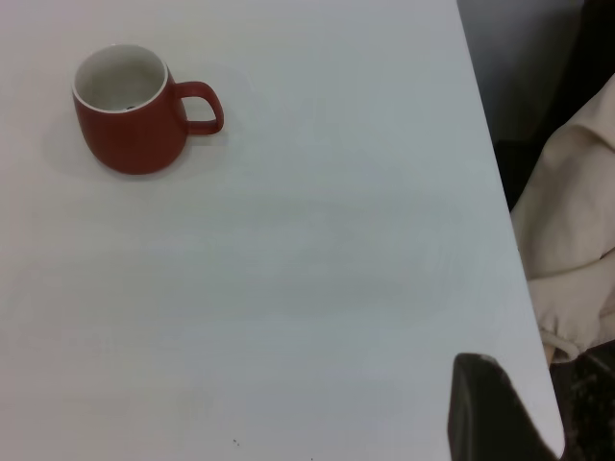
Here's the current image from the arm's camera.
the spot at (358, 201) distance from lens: 530 mm.
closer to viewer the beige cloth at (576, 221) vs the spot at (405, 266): The spot at (405, 266).
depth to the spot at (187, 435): 427 mm.
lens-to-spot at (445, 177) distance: 547 mm.
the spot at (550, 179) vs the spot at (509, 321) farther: The spot at (550, 179).
